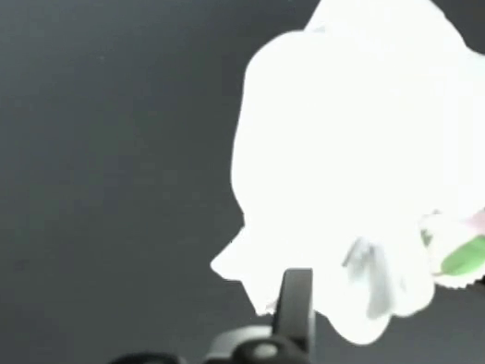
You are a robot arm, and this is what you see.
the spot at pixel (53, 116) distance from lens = 47.5 cm
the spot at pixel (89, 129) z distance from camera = 47.7 cm
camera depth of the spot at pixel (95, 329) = 56.7 cm
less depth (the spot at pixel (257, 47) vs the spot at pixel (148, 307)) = the spot at pixel (257, 47)
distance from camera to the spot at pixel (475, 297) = 51.1 cm
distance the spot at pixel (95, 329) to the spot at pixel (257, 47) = 27.6 cm
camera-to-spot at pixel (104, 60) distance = 45.0 cm
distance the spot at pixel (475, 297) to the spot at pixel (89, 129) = 31.1 cm
